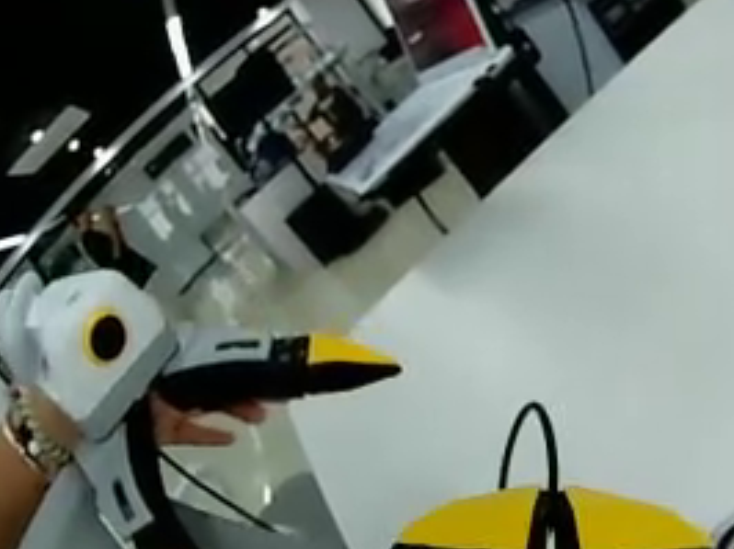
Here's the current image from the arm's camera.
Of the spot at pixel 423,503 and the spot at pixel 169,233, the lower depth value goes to the spot at pixel 423,503.
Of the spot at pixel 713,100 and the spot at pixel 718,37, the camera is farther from the spot at pixel 718,37.
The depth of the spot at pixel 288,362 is 29.6 cm.
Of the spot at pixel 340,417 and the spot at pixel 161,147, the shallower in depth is the spot at pixel 340,417.
